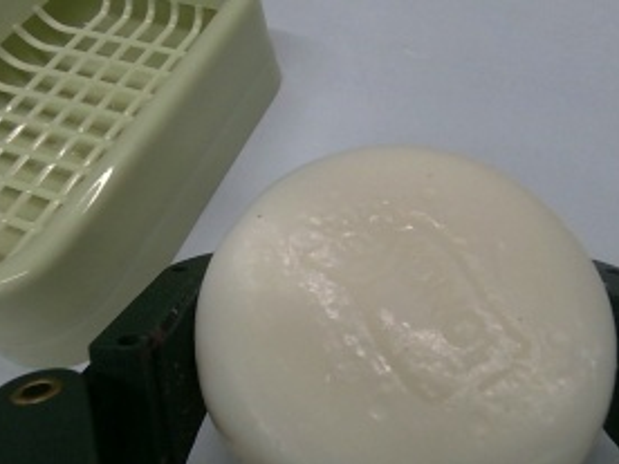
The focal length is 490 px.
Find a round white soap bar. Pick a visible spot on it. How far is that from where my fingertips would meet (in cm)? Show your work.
Where the fingertips would meet: at (387, 297), depth: about 11.2 cm
Round white soap bar: at (404, 330), depth: about 6.8 cm
Forward = object depth - fingertip depth = 6.8 - 11.2 = -4.4 cm
Right of the fingertips: about -0.1 cm
Down from the fingertips: about 0.2 cm
Straight-line distance = sqrt(forward^2 + right^2 + down^2) = sqrt((-4.4)^2 + (-0.1)^2 + 0.2^2) = 4.4 cm
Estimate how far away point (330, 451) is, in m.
0.062
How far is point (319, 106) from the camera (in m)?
0.157
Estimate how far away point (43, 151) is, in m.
0.131
